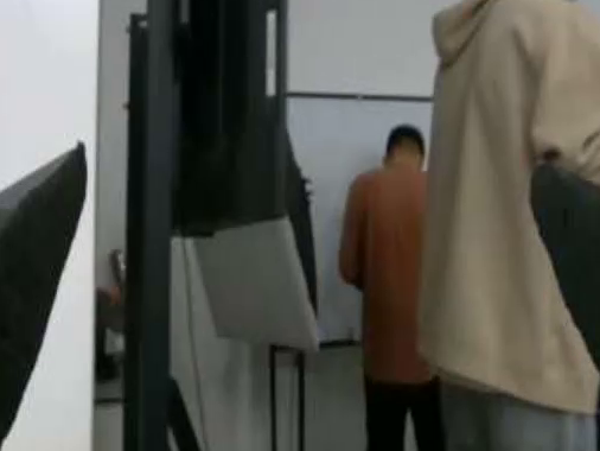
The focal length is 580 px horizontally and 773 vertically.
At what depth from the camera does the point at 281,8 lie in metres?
0.719

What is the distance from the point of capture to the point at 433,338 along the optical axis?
137.4 cm

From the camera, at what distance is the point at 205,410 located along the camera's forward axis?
287.0 cm

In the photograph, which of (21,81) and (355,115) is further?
(355,115)

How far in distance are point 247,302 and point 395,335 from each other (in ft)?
2.414

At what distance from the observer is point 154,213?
0.854 metres

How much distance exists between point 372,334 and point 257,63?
1.848m

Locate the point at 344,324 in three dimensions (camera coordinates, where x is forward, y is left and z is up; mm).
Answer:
(3001, -228, -372)

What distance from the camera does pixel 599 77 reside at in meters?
1.152

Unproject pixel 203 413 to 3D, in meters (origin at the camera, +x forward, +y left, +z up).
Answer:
(2.863, 0.473, -0.688)

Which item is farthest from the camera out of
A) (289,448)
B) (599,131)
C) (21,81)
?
(289,448)

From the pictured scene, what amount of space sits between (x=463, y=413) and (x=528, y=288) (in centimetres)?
33.8

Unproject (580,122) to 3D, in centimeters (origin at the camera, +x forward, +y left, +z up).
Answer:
(115.2, -54.7, 15.2)

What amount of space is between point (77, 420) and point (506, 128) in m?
0.948

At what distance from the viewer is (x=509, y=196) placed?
4.061 ft

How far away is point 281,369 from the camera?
2.939 metres

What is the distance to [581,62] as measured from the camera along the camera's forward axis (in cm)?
116.0

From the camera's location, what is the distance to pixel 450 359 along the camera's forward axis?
131.7 cm

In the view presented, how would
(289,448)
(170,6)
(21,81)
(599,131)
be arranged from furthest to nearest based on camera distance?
(289,448) → (599,131) → (170,6) → (21,81)

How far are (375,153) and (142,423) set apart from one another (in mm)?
2372

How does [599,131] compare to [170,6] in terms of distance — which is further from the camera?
[599,131]

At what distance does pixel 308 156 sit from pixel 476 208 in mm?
1728

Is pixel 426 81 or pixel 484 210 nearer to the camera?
pixel 484 210
